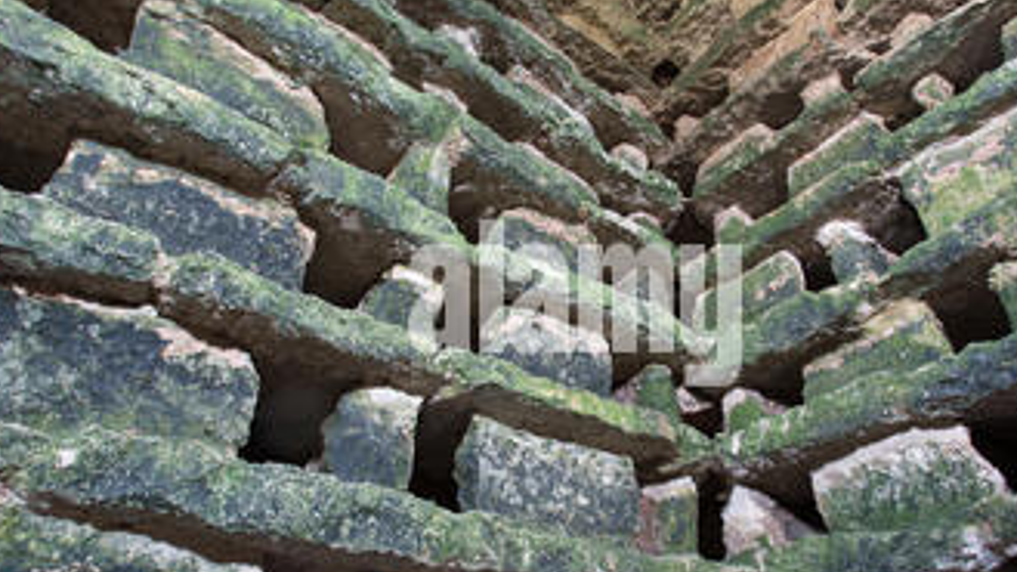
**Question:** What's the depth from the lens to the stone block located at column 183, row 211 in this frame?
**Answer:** 1026mm

